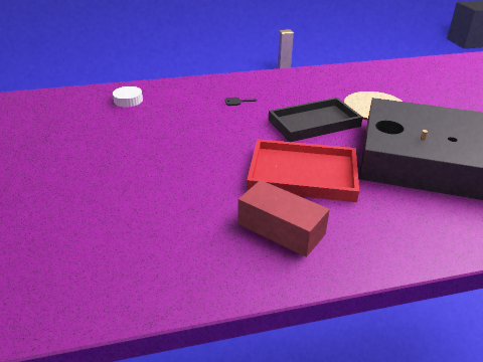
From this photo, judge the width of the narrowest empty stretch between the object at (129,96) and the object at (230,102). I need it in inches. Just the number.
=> 5
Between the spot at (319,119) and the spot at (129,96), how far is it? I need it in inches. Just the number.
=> 12
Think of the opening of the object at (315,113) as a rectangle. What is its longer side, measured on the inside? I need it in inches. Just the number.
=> 5
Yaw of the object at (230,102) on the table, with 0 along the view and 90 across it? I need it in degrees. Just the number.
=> 81
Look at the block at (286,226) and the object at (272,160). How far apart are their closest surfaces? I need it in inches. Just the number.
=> 1
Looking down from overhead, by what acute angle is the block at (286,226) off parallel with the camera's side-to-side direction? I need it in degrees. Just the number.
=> 35
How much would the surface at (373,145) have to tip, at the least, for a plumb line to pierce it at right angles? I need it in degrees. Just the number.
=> 1
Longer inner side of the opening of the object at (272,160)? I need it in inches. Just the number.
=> 5
